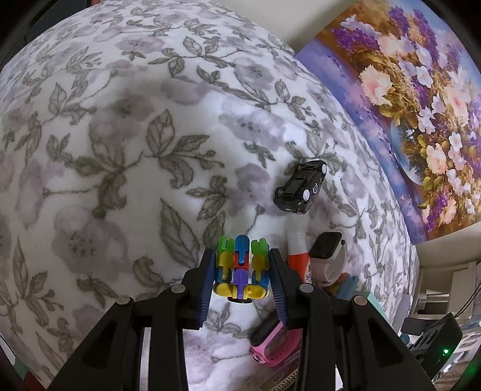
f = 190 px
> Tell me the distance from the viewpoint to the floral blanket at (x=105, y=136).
Its depth is about 122 mm.
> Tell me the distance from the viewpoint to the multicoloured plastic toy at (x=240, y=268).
Its depth is about 109 mm.
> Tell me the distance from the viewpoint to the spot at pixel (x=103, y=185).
Its depth is about 117 mm.
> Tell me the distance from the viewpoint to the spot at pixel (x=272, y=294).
Its depth is about 159 mm.
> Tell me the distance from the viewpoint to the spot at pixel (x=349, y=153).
Its depth is about 256 mm.
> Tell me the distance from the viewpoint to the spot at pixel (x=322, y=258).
Its depth is about 163 mm.
